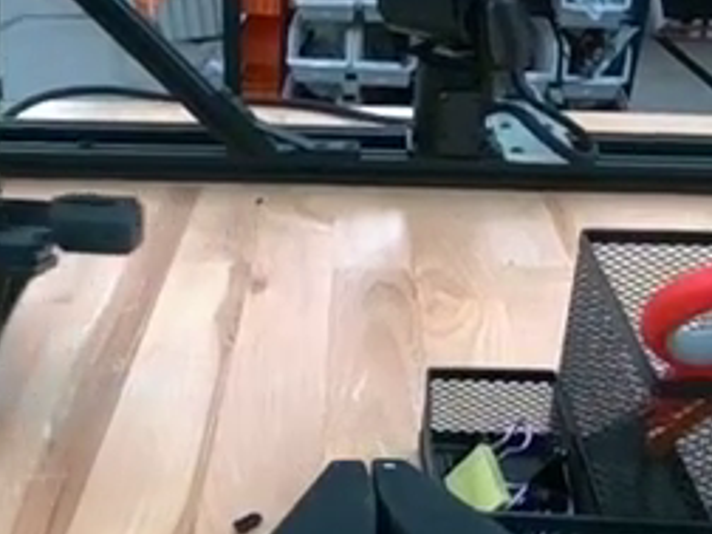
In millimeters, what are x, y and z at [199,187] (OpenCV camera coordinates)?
(-110, -54, 628)

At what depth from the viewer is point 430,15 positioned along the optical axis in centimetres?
59.1

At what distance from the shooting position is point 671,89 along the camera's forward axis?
2.600 metres

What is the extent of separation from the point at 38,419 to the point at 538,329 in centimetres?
25.0

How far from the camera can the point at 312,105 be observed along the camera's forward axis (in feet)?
2.438

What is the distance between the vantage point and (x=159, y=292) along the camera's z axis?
49.3 cm

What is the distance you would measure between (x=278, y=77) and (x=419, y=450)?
6.860 feet

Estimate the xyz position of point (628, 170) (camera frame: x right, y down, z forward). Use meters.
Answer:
(0.183, -0.064, 0.644)

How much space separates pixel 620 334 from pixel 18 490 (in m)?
0.231

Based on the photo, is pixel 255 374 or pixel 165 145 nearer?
pixel 255 374

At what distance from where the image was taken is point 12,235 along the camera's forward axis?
35.4 centimetres

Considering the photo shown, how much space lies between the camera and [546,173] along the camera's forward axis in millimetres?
643

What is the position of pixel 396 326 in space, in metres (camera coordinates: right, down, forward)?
(0.020, 0.031, 0.470)

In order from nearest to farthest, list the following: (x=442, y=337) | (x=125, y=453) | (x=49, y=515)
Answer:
(x=49, y=515) → (x=125, y=453) → (x=442, y=337)

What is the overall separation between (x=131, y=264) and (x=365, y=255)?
137mm

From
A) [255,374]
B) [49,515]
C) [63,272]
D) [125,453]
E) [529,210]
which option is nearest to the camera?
[49,515]

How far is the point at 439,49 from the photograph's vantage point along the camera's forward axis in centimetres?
62.1

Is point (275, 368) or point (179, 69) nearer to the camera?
point (275, 368)

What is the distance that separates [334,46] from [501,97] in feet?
5.722

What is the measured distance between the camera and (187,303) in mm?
482

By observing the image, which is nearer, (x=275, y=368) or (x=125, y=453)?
(x=125, y=453)

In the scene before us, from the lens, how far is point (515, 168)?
641mm

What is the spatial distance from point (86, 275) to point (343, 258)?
0.488 ft
